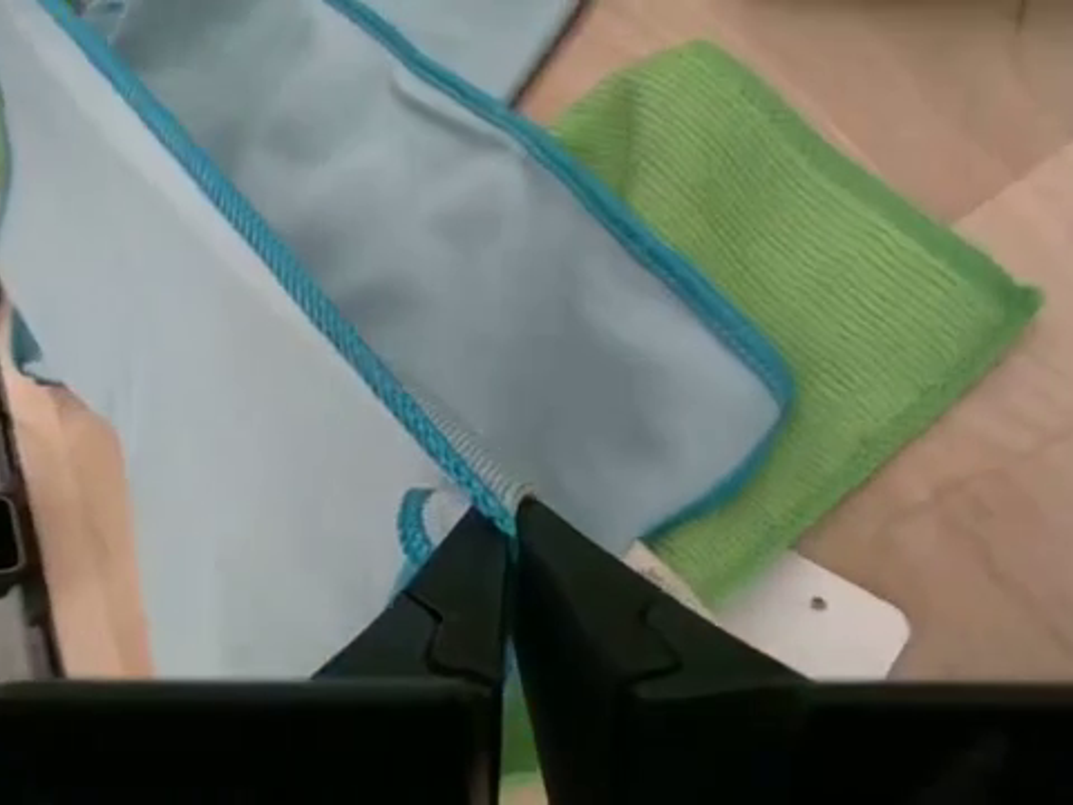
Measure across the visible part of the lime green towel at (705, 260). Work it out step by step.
True span ≈ 11.8 cm
Edges: (573, 109), (882, 463)
Apparent span = √((882 − 573)² + (463 − 109)²) = 470 px
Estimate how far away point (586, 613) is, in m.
0.07
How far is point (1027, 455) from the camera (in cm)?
14.2
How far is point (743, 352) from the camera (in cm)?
16.6
